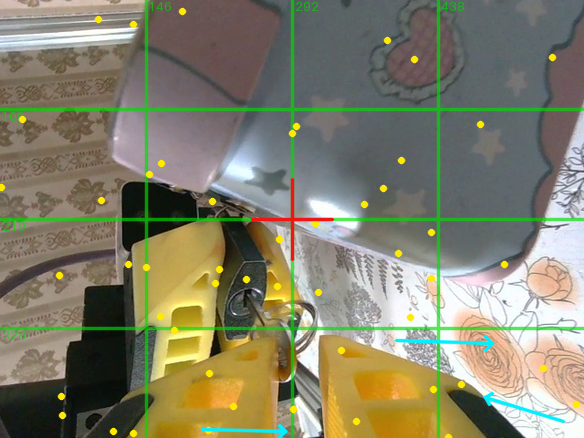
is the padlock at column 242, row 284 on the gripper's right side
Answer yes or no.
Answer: no
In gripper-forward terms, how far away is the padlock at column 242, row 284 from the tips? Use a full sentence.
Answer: Depth-wise, along the approach, the padlock at column 242, row 284 lies in front of the fingers by 2 cm.
